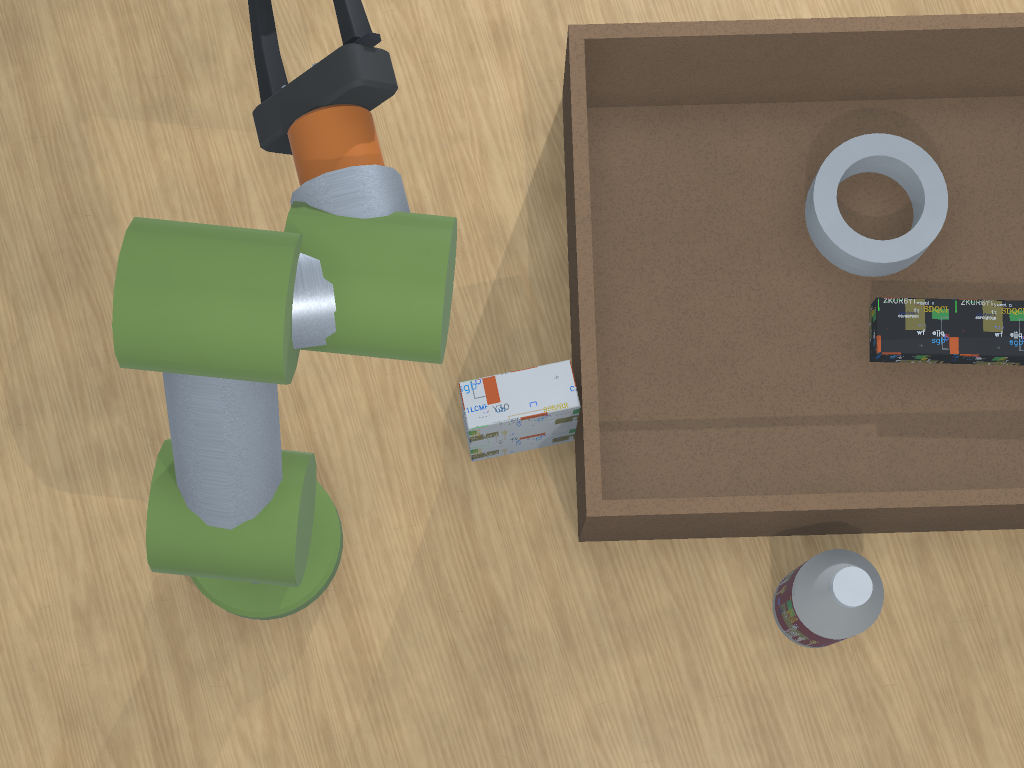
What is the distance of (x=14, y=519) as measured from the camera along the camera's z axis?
1.648m

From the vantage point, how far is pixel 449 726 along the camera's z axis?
1.616m

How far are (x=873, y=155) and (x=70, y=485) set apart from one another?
74.7 cm

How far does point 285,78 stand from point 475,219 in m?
0.351

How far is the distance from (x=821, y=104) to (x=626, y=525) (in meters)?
0.444

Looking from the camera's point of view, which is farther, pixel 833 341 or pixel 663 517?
pixel 833 341

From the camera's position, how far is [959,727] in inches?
63.65

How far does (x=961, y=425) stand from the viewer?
1664 millimetres

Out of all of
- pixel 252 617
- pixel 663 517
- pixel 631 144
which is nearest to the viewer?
pixel 663 517

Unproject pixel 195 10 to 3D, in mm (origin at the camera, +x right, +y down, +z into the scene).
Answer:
(-286, -337, 1739)

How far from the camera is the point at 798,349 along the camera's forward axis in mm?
1676

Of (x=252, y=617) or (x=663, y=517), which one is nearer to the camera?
(x=663, y=517)

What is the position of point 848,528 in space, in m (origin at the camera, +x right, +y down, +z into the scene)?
(0.281, 0.121, 1.608)

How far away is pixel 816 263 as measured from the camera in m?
1.691

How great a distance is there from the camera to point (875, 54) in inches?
63.35

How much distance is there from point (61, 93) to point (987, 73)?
2.675ft

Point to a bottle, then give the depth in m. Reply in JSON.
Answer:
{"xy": [828, 599], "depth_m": 1.474}

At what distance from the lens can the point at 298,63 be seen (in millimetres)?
1729
